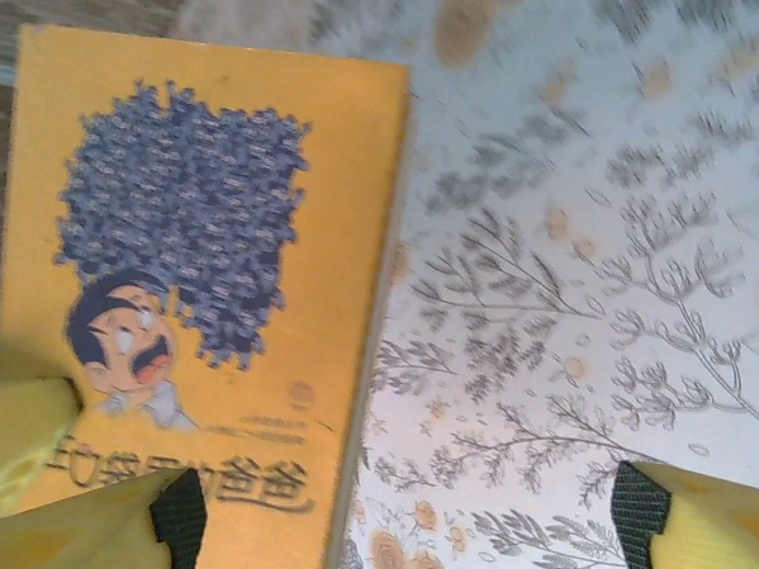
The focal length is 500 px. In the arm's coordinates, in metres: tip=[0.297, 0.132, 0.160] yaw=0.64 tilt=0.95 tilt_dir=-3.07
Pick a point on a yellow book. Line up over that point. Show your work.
Yellow book: pixel (204, 193)
Spot straight below the gripper: (698, 392)
Offset right in the image: about -0.092 m
Offset up in the image: about 0.072 m
Image right, in the arm's axes = (cos(yaw), sin(yaw)) = (cos(0.64), sin(0.64)) = (0.802, 0.597)
Image up, in the arm's axes = (-sin(yaw), cos(yaw)) = (-0.597, 0.802)
Move = offset right * image right + offset up * image up = -0.092 * (0.802, 0.597) + 0.072 * (-0.597, 0.802) = (-0.117, 0.003) m
New position = tip + move = (0.297, 0.132) + (-0.117, 0.003) = (0.180, 0.135) m
Distance to move = sqrt((-0.117)^2 + 0.003^2) = 0.117 m
Lined up before moving (within 0.02 m)? 0.117 >= 0.02, so no
